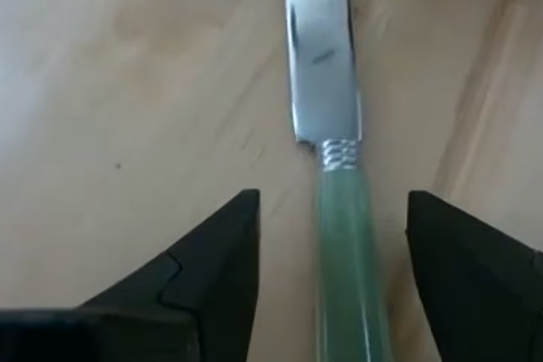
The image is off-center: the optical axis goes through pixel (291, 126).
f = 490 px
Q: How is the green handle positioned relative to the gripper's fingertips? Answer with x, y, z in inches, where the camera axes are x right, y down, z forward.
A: (0.1, 1.2, -0.2)
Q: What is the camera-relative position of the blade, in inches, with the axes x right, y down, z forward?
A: (0.4, -0.3, 5.2)
